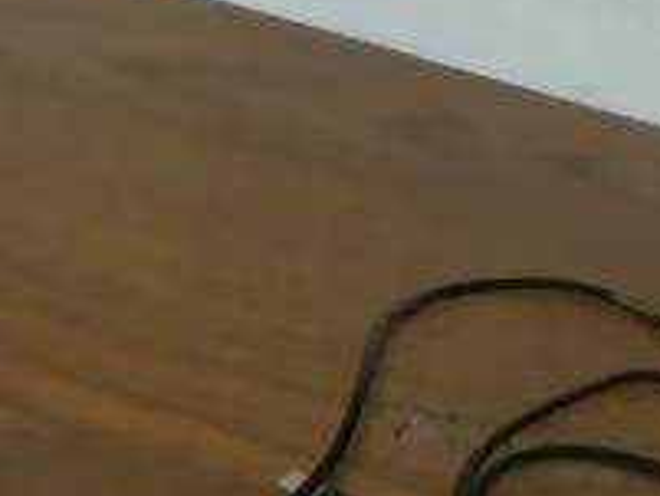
Q: Along the viewing direction, how far away is point <211, 80>?
A. 0.305 meters B. 0.927 meters C. 0.531 meters
A: C.
Q: Straight-line distance, point <638, 14> to point <211, 80>?
A. 0.668 meters B. 1.112 meters C. 0.241 meters D. 0.401 meters
A: C.
Q: Tell me which of point <149, 80> and point <362, 464> sits nearer to the lens.
A. point <149, 80> B. point <362, 464>
A: B.
Q: point <234, 343> further from lens than point <566, 248>
A. Yes B. No
A: B.
Q: I want the one farther from the camera, point <205, 428> or point <638, 14>.
A. point <205, 428> B. point <638, 14>
A: B.
Q: Tell me how far it is between point <362, 464> and point <566, 248>.
A. 0.094 meters B. 0.048 meters C. 0.183 meters
A: C.
